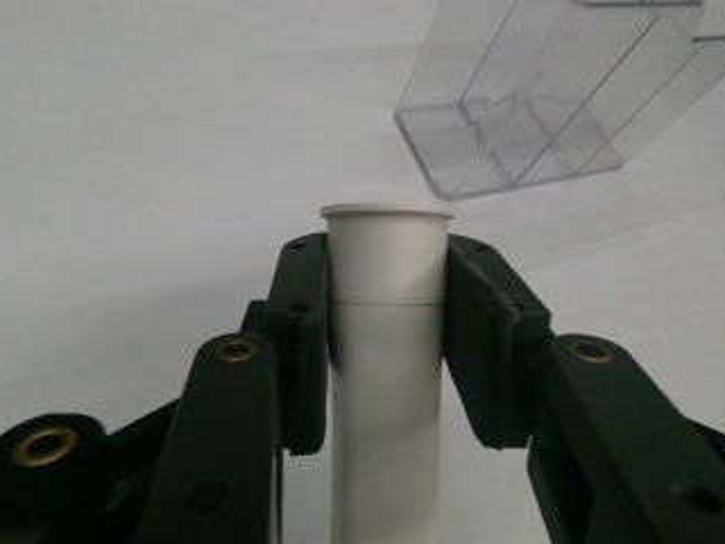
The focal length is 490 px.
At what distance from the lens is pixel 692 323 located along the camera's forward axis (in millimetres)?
236

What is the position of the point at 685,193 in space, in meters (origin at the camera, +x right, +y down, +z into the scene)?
(0.184, -0.045, 0.283)

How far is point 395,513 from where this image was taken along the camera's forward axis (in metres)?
0.087

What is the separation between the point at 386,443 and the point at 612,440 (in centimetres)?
4.1

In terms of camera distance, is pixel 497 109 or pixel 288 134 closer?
pixel 497 109

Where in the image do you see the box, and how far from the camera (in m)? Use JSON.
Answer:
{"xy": [572, 96], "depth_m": 0.188}

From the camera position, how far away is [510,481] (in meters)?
0.178

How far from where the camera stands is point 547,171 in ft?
0.801

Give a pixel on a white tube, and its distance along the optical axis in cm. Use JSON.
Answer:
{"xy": [386, 341], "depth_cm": 9.2}

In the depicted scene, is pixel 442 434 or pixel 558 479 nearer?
pixel 558 479

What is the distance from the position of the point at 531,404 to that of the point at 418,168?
0.570 ft

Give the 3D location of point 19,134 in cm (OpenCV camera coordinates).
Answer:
(-13.7, -5.5, 19.1)

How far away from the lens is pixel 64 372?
0.156m

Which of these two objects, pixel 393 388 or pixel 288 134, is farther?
pixel 288 134

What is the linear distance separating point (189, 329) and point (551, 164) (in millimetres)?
181

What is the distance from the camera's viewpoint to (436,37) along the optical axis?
208 millimetres

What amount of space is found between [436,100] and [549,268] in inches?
3.64

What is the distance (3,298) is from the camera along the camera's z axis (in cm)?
16.1

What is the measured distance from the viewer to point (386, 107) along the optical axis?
252 mm
